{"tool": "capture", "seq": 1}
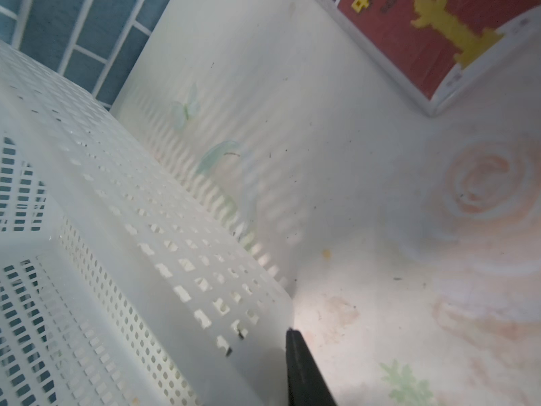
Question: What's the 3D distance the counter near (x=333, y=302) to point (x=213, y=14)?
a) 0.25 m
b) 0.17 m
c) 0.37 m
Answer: a)

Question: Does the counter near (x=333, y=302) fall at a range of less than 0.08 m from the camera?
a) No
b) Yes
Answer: a)

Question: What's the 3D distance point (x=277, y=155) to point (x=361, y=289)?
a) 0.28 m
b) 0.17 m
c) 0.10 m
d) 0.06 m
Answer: c)

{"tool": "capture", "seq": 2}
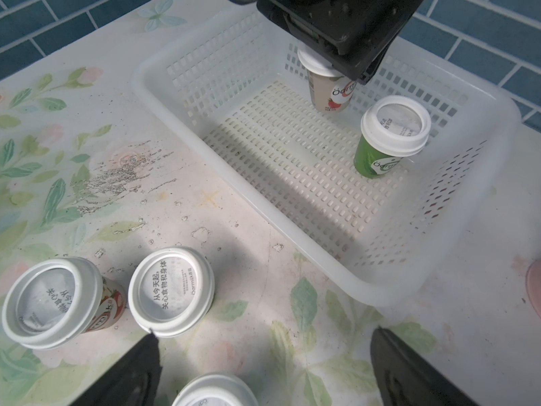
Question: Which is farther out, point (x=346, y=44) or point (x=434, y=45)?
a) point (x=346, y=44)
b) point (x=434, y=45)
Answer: b)

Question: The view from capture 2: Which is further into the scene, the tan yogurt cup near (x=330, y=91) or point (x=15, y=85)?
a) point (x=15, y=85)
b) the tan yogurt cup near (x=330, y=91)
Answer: a)

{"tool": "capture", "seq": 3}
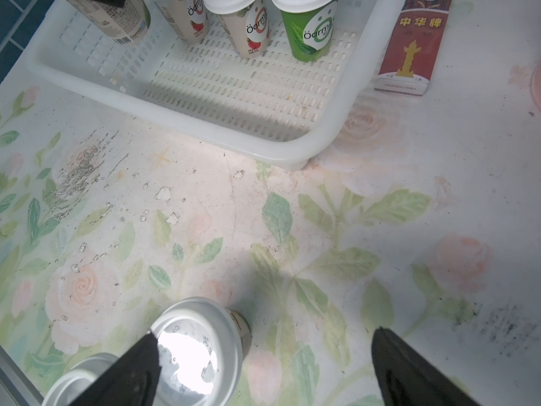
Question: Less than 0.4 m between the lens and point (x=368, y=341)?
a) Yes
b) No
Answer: a)

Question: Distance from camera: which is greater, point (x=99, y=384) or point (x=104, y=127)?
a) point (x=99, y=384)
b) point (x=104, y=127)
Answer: b)

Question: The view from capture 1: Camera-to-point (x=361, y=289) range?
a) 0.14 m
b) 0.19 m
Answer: a)

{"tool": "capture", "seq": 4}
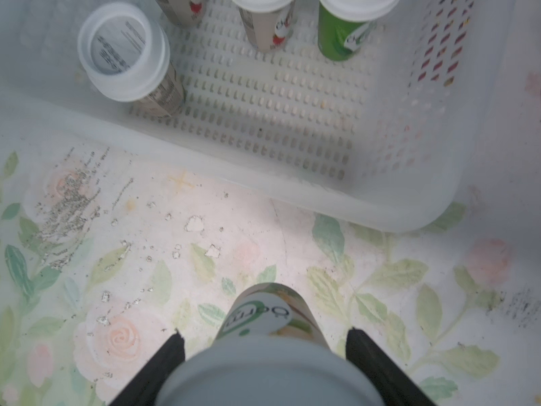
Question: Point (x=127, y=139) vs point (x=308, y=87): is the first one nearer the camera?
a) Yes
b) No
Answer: a)

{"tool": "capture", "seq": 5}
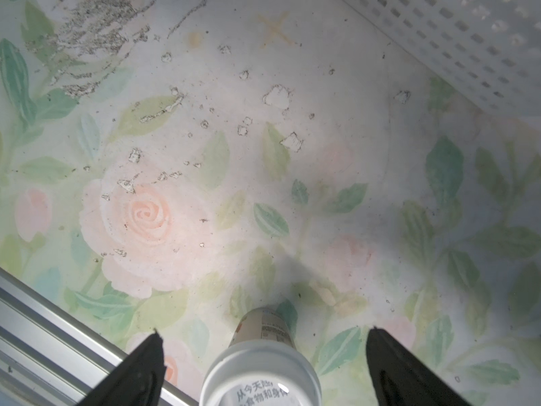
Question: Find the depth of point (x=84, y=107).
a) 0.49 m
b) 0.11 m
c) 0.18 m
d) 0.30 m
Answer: c)

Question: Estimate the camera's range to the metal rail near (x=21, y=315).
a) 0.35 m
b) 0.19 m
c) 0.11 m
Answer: b)

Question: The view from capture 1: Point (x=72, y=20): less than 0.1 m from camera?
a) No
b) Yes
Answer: a)

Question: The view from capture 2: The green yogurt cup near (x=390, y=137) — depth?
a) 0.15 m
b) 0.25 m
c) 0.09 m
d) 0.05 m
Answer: b)

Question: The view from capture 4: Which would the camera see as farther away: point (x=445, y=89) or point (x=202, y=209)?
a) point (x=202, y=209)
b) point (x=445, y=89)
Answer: a)

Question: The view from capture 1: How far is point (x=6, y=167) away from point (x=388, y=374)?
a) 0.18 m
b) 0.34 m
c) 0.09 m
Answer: b)

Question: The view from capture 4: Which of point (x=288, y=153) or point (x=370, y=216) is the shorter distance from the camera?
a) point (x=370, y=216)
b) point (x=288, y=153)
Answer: a)

